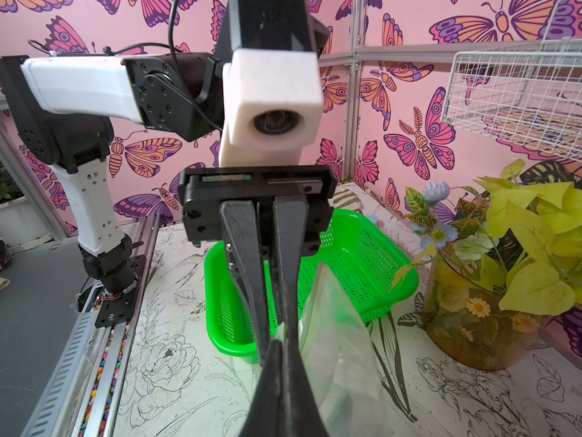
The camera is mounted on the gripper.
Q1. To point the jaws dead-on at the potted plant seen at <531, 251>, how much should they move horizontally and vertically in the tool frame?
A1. right by 247 mm; down by 51 mm

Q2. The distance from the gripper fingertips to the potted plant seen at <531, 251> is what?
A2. 289 mm

